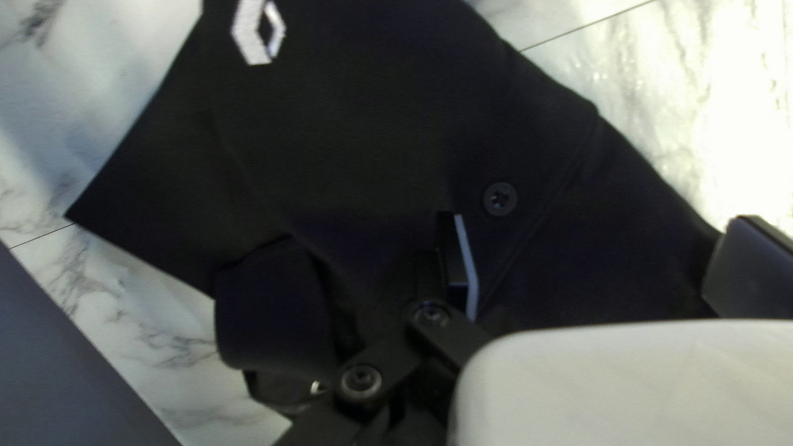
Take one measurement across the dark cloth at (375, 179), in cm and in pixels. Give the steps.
Physical span ≈ 25.6 cm
Opposite edges: (93, 179), (661, 179)
Apparent span = 661 − 93 = 568 px
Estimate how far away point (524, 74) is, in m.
0.16
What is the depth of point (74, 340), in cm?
37.3
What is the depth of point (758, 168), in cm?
16.4
